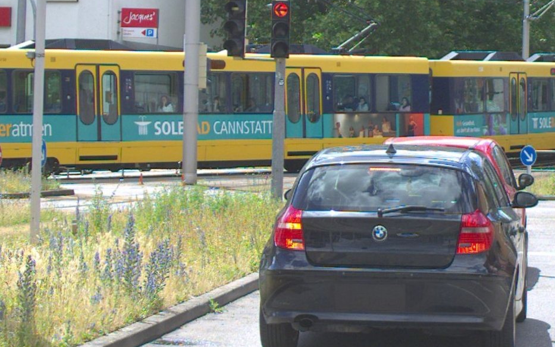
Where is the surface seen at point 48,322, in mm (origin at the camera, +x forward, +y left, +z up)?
(12469, 1396, -901)

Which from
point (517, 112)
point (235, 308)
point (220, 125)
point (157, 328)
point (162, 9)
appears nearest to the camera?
point (157, 328)

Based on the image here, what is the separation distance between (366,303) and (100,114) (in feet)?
135

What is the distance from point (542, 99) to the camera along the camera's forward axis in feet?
224

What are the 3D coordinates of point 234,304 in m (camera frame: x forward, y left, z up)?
(16.94, 0.36, -1.08)

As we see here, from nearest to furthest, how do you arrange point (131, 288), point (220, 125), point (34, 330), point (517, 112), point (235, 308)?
point (34, 330) < point (131, 288) < point (235, 308) < point (220, 125) < point (517, 112)

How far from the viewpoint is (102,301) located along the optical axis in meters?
14.9

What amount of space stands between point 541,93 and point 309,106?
12.4 m

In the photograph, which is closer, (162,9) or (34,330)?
(34,330)

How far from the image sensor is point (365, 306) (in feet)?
42.8

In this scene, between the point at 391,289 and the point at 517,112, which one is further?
the point at 517,112

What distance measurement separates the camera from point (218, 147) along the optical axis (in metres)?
56.5

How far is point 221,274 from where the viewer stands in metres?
18.1

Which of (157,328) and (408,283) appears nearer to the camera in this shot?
(408,283)

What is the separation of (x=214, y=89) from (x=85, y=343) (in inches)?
1464

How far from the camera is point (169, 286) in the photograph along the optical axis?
15098 mm

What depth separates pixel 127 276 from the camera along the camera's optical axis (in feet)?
55.8

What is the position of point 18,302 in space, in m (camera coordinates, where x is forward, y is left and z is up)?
(14.69, 1.86, -0.92)

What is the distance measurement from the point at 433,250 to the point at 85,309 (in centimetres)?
271

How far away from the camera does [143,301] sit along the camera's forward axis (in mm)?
14990

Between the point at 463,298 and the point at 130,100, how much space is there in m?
42.0

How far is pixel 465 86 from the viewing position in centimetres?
6363

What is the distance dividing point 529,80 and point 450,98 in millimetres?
5221
